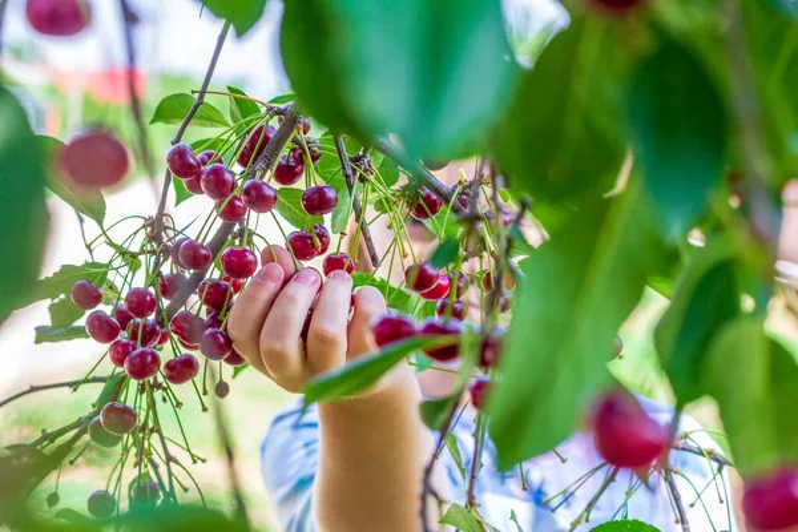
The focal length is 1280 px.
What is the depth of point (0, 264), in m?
0.292
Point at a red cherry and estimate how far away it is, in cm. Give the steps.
Location: (627, 431)
Opposite edges: (599, 398), (652, 460)
Apparent size = √((652 - 599)² + (460 - 398)²) = 82 px
Real size ≈ 2.1 cm
Depth = focal length · real size / apparent size = 1280 · 2.1 / 82 = 32.8 cm
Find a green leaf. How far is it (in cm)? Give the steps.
Location: (568, 322)
Opposite edges: (502, 468), (635, 181)
Apparent size = √((635 - 502)² + (468 - 181)²) = 316 px
Real size ≈ 7.8 cm
Depth = focal length · real size / apparent size = 1280 · 7.8 / 316 = 31.6 cm
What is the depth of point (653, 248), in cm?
32.0
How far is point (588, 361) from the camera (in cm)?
31.2
